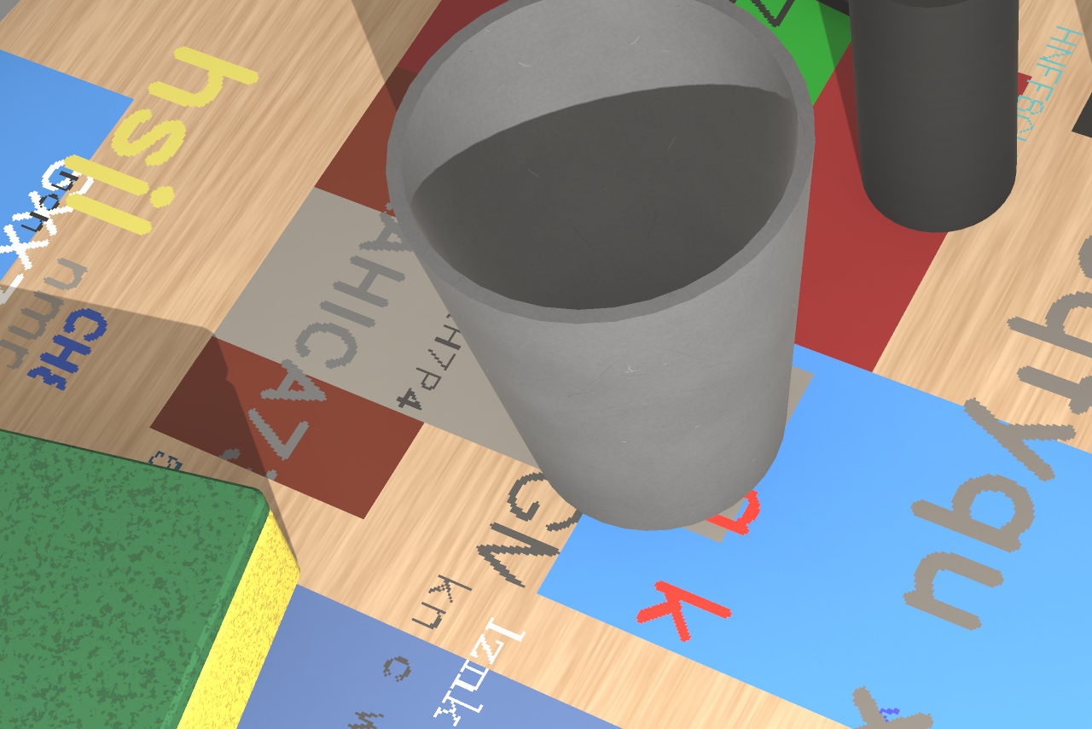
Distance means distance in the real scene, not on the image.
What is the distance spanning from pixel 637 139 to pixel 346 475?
0.10 metres

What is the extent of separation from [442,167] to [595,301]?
7.3 cm

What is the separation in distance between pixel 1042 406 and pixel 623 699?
0.11m

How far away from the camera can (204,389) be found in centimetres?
57.3

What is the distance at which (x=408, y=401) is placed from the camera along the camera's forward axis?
0.56 m

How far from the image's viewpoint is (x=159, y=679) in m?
0.50

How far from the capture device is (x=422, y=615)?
1.753ft

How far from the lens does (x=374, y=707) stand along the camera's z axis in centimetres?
52.4

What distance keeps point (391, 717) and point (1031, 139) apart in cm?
19.6

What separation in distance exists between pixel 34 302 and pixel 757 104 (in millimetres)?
195

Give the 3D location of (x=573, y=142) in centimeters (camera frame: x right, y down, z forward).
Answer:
(0.6, -4.6, 51.8)

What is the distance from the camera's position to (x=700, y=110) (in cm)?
50.6

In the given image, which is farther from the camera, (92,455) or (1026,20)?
(1026,20)

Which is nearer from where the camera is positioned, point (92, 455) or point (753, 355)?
point (753, 355)

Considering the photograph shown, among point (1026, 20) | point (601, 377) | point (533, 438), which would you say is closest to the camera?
point (601, 377)

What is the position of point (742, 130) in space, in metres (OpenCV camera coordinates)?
(0.039, -0.046, 0.501)

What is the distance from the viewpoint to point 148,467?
52.3 cm

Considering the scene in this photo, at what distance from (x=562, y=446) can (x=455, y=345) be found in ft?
0.23

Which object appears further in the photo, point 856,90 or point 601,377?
point 856,90

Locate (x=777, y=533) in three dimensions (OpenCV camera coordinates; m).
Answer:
(0.049, 0.035, 0.532)

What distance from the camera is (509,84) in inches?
19.69

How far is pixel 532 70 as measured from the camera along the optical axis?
0.50 m

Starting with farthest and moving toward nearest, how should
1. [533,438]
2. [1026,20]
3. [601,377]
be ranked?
[1026,20]
[533,438]
[601,377]
